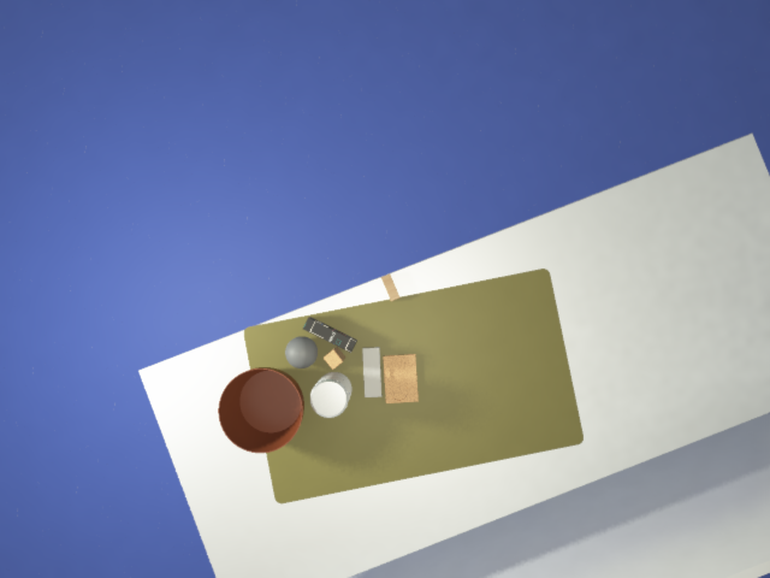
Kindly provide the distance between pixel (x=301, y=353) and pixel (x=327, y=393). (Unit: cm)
10.2
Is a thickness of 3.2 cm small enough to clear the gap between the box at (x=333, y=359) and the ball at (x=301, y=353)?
Nope
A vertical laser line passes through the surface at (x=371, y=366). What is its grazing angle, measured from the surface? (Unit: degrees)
90
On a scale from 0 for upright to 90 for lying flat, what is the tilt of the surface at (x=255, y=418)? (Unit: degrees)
89
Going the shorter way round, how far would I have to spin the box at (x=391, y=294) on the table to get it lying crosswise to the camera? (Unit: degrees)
67
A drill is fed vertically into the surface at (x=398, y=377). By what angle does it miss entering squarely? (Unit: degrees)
1
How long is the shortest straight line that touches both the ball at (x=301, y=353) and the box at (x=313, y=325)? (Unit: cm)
1.2
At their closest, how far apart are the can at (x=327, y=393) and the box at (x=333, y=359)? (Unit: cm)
1.5
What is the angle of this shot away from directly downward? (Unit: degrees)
1
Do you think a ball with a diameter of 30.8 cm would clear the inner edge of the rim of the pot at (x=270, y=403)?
Nope
